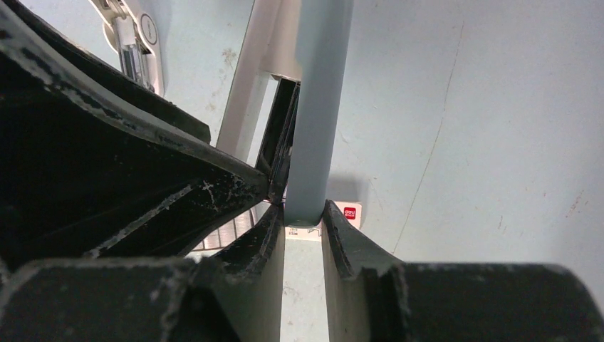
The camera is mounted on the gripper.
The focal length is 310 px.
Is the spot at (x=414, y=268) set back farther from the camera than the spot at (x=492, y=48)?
No
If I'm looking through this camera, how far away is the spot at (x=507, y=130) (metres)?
0.226
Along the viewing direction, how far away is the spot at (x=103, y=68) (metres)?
0.107
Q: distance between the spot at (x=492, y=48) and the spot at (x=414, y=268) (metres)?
0.247
